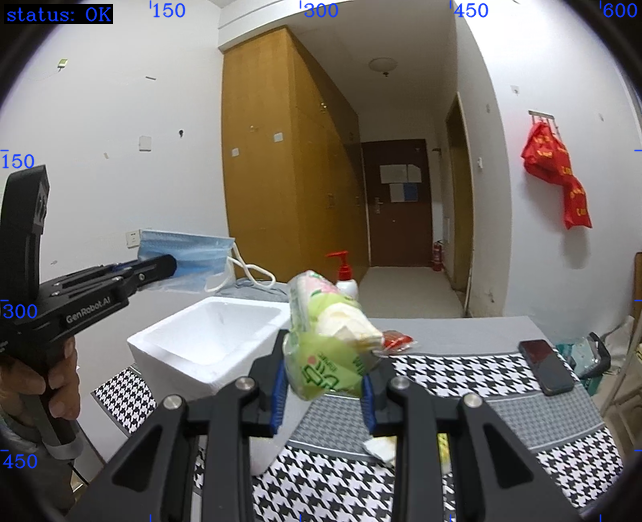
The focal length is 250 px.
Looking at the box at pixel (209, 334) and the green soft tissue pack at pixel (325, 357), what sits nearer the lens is the green soft tissue pack.
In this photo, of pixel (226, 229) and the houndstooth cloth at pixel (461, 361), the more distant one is pixel (226, 229).
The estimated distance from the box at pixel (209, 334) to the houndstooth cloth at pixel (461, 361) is 45 centimeters.
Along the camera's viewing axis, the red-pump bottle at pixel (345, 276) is 45 centimeters out.
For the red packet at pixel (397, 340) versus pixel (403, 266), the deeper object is pixel (403, 266).
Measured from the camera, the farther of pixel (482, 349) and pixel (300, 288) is pixel (482, 349).
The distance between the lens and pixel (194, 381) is 17 centimeters.
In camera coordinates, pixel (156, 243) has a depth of 17 centimeters.
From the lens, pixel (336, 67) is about 192 centimeters away.
